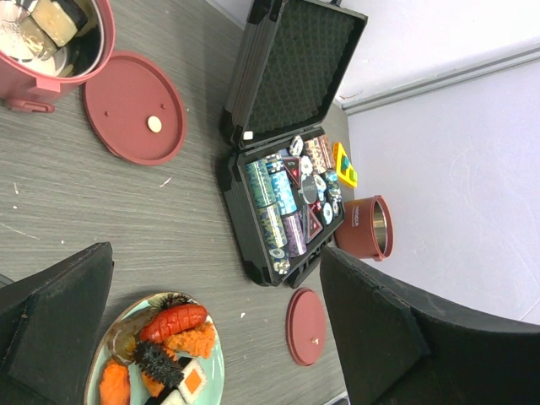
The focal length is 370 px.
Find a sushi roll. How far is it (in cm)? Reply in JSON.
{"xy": [192, 386], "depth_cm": 43.0}
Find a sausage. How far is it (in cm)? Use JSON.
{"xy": [180, 318], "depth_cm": 42.0}
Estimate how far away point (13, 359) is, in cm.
7.8
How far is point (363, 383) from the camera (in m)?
0.10
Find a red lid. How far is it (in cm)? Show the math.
Pixel: (306, 331)
Endpoints: (306, 288), (306, 365)
Size in pixels = 365 - 288 = 77 px
Actual size: about 14.0 cm
Distance from the camera = focal length * actual size / size in pixels = 370 * 14.0 / 77 = 67.3 cm
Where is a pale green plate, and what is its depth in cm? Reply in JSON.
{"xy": [212, 364], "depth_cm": 47.3}
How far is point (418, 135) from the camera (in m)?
0.94
